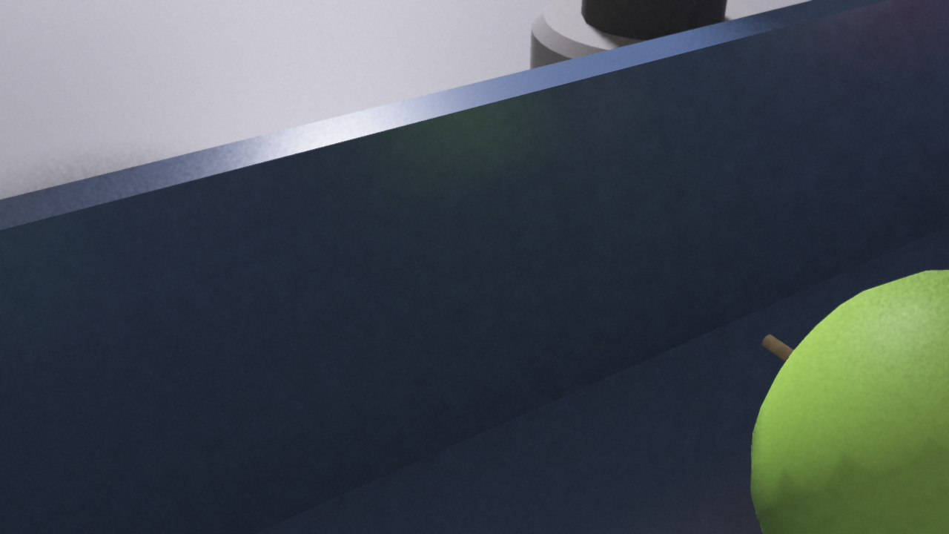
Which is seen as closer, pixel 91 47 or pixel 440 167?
pixel 440 167

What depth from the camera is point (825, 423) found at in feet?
0.424

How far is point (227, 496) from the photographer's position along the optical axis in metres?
0.165

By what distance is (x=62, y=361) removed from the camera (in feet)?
0.444

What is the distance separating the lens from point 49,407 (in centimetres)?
13.8

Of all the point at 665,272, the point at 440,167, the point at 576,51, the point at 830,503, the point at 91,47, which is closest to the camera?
the point at 830,503

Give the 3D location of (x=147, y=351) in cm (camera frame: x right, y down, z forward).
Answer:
(-4.9, 1.3, 14.2)

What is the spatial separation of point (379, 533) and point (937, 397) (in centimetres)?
9.7

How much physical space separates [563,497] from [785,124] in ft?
0.299

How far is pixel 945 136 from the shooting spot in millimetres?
240

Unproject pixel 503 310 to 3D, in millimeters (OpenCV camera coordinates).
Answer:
(5, 8, 181)

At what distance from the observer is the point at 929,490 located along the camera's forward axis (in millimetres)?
118

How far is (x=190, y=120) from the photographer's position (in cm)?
32.9

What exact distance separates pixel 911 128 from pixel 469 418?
0.426 feet

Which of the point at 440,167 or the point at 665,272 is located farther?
the point at 665,272

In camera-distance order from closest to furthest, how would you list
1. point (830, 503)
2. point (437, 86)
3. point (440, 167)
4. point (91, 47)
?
point (830, 503), point (440, 167), point (437, 86), point (91, 47)

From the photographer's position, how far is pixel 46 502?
0.145 m

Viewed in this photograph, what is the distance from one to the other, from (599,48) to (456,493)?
160 mm

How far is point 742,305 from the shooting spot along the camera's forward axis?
0.225 m

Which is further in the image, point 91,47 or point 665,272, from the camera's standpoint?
point 91,47

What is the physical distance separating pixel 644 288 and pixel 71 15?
12.95 inches

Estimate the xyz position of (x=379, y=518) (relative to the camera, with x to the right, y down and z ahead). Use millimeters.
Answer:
(-18, 46, 175)

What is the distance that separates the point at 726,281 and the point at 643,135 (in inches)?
2.10
